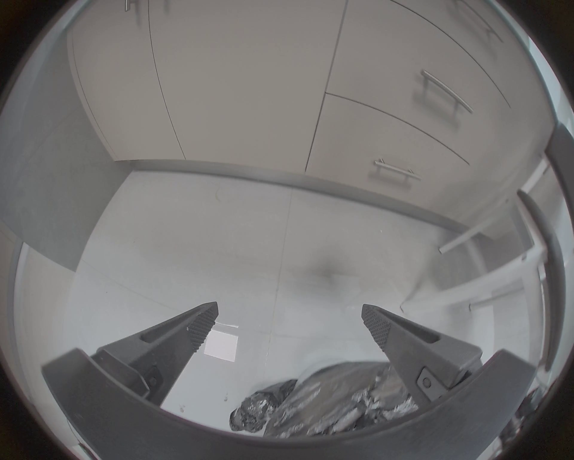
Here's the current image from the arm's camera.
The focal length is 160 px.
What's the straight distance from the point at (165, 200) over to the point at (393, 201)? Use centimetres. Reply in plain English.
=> They're about 87.2 cm apart.
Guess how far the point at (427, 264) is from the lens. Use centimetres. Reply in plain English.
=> About 46.5 cm.
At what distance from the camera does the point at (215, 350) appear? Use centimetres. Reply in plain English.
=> Roughly 28.3 cm from the viewpoint.
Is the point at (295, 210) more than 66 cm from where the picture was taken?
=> no
